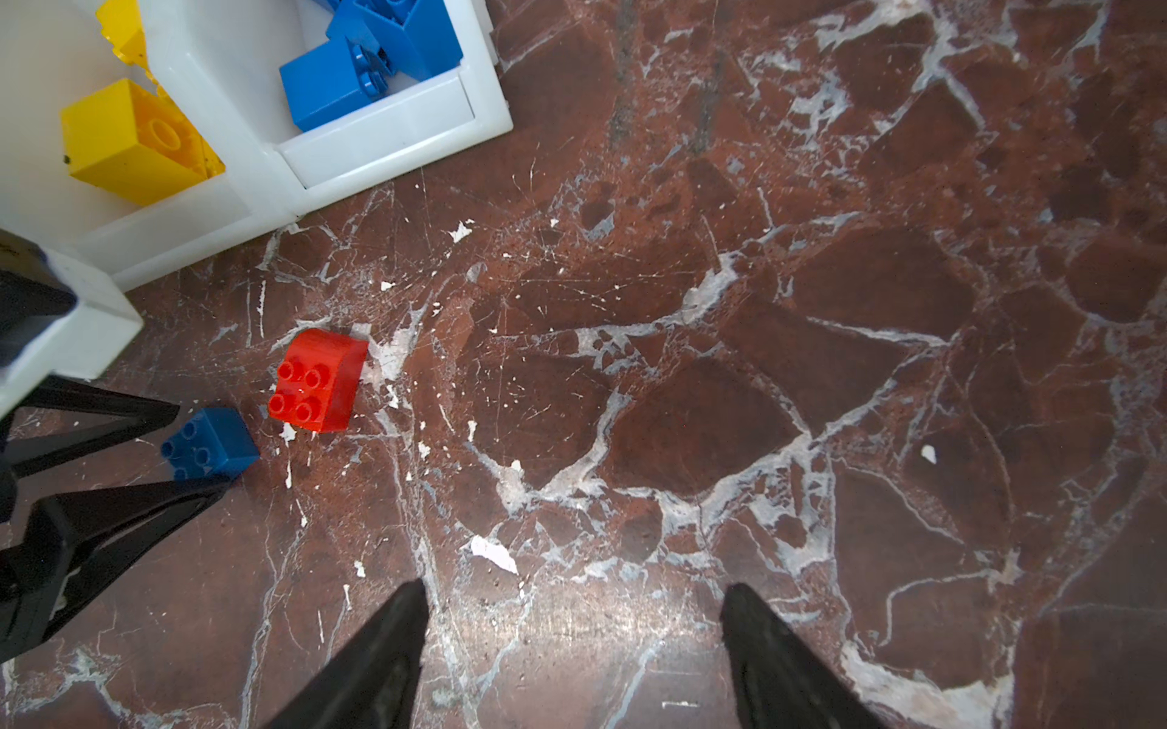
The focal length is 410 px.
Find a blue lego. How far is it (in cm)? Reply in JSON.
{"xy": [213, 446], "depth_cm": 21.5}
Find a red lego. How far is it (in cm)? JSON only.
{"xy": [322, 366], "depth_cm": 20.8}
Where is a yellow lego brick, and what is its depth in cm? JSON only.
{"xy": [135, 147], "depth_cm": 18.3}
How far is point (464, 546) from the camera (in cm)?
20.8
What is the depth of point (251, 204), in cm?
20.2
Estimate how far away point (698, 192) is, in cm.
20.5
